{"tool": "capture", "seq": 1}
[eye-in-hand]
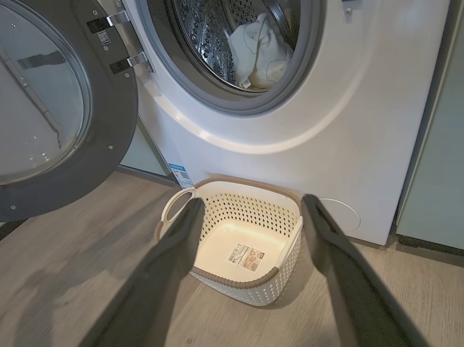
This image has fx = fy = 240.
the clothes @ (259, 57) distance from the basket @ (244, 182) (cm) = 27.5
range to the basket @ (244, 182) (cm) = 55.3
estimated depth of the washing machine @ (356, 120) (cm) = 31.8
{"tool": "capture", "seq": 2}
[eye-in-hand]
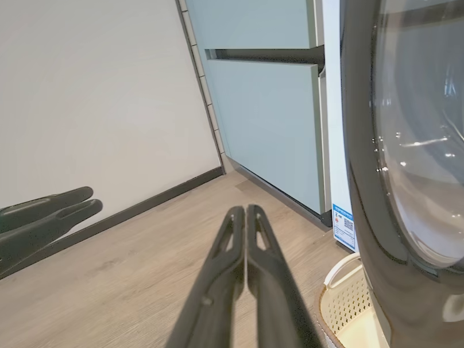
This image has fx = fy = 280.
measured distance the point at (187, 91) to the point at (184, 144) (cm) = 19.8
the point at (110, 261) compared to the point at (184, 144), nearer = point at (110, 261)
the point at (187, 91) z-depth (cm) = 101.1
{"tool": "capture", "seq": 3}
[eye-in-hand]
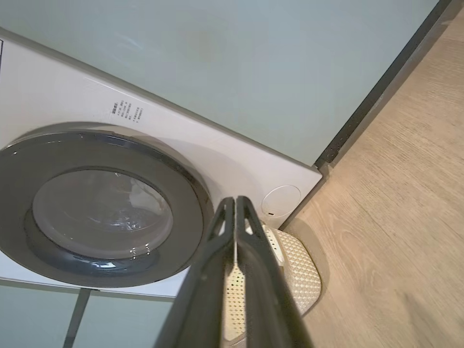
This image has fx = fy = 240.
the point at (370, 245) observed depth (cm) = 46.5
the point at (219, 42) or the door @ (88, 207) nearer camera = point at (219, 42)
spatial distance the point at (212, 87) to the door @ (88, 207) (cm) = 37.8
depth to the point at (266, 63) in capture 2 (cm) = 64.9
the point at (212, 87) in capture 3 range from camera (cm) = 40.7
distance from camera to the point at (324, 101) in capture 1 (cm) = 33.7
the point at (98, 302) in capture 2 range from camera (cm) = 75.7
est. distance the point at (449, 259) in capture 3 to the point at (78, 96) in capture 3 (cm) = 63.6
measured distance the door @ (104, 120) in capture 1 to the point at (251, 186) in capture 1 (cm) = 32.8
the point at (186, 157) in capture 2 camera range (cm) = 112.5
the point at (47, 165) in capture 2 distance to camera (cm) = 93.5
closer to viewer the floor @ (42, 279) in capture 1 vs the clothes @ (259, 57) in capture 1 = clothes
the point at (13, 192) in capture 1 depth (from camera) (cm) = 44.5
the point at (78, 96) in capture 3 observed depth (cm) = 37.0
